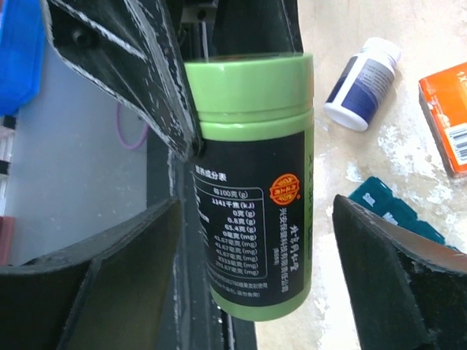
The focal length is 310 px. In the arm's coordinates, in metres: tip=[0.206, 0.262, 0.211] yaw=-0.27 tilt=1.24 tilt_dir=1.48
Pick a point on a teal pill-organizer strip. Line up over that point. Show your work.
Teal pill-organizer strip: at (373, 195)
Spot straight below the gripper: (256, 202)
Gap right in the picture: about 0.036 m
Gap up in the picture: about 0.036 m
Picture right, in the arm's axes = (cos(yaw), sin(yaw)) = (cos(-0.27), sin(-0.27)) = (0.964, -0.267)
Picture up, in the arm's axes = (-sin(yaw), cos(yaw)) = (0.267, 0.964)
Move = gap right * picture right + gap up * picture up = 0.036 * (0.964, -0.267) + 0.036 * (0.267, 0.964) = (0.044, 0.025) m
Goal = tip + move = (0.206, 0.262) + (0.044, 0.025) = (0.250, 0.287) m
Length of the move = sqrt(0.044^2 + 0.025^2) = 0.051 m
Lined up before the move (within 0.02 m)? 0.051 >= 0.02, so no
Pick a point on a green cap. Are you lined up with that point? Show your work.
Green cap: at (242, 87)
Spot straight below the gripper: (256, 202)
Gap right in the picture: about 0.026 m (as if seen from straight overhead; perspective puts the point's pixel left of the landing spot)
Gap up in the picture: about 0.023 m
Picture right, in the arm's axes = (cos(yaw), sin(yaw)) = (cos(-0.27), sin(-0.27)) = (0.964, -0.267)
Picture up, in the arm's axes = (-sin(yaw), cos(yaw)) = (0.267, 0.964)
Move = gap right * picture right + gap up * picture up = 0.026 * (0.964, -0.267) + 0.023 * (0.267, 0.964) = (0.031, 0.015) m
Goal = tip + move = (0.206, 0.262) + (0.031, 0.015) = (0.237, 0.277) m
Length of the move = sqrt(0.031^2 + 0.015^2) = 0.034 m
Lined up (within 0.02 m)? 0.034 >= 0.02, so no
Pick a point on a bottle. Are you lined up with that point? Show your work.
Bottle: at (254, 100)
Spot straight below the gripper: (256, 202)
Gap right in the picture: about 0.028 m
Gap up in the picture: about 0.019 m
Picture right, in the arm's axes = (cos(yaw), sin(yaw)) = (cos(-0.27), sin(-0.27)) = (0.964, -0.267)
Picture up, in the arm's axes = (-sin(yaw), cos(yaw)) = (0.267, 0.964)
Move = gap right * picture right + gap up * picture up = 0.028 * (0.964, -0.267) + 0.019 * (0.267, 0.964) = (0.032, 0.011) m
Goal = tip + move = (0.206, 0.262) + (0.032, 0.011) = (0.238, 0.273) m
Length of the move = sqrt(0.032^2 + 0.011^2) = 0.034 m
Lined up (within 0.02 m)? 0.034 >= 0.02, so no
